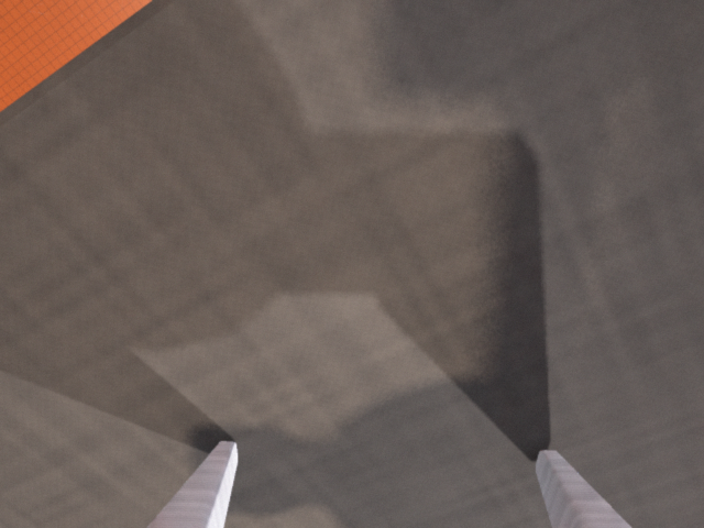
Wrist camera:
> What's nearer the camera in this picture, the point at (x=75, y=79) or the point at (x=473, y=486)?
The point at (x=75, y=79).
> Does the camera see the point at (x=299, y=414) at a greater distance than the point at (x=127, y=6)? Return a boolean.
False
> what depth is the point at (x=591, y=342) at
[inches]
4.2 inches.
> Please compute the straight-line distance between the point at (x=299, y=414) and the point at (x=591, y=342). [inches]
2.6 inches.
